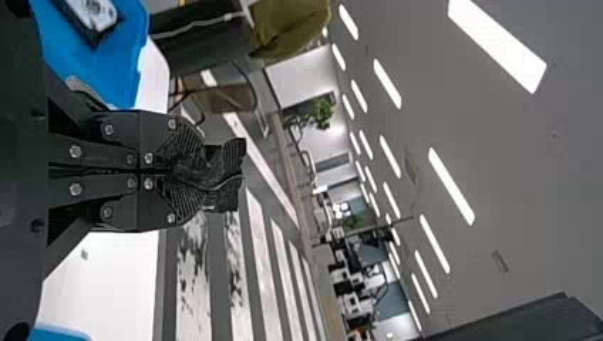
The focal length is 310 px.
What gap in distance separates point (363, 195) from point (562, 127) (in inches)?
247.72

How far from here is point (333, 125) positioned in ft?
26.473

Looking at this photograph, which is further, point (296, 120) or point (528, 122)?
point (296, 120)

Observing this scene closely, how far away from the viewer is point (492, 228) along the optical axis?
12.149 feet

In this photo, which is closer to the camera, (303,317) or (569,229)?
(569,229)

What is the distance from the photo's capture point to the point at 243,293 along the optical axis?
2.737m

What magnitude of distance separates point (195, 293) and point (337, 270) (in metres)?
7.552

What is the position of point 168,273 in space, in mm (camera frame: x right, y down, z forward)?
(-801, 609, 1787)

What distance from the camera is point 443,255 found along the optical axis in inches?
232.33

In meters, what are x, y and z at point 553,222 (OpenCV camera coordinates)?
(2.108, 0.455, 2.605)

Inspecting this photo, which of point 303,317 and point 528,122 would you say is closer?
point 528,122

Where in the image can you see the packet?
(226, 175)

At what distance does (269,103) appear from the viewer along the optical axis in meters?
7.798

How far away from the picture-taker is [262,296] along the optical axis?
3159 millimetres

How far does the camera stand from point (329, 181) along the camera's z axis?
27.223 ft

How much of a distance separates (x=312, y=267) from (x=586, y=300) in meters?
4.916

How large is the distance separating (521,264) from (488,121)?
5.327 feet

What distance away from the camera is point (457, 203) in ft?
14.295
